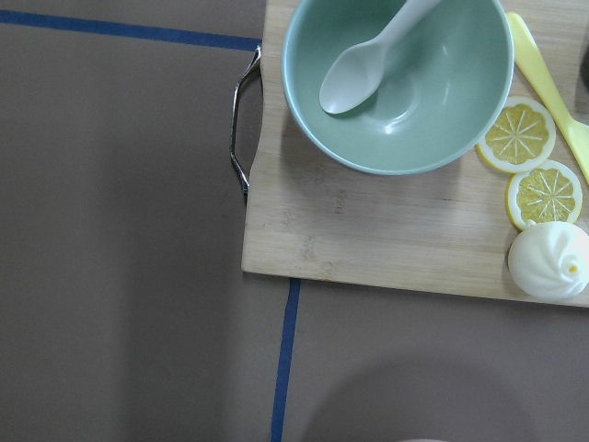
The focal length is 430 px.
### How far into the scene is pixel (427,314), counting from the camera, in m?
~0.34 m.

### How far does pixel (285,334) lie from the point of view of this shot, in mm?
~344 mm.

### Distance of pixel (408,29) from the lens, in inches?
~11 in.

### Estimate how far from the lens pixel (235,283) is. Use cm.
~34 cm.

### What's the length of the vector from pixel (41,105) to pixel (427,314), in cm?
~35 cm.

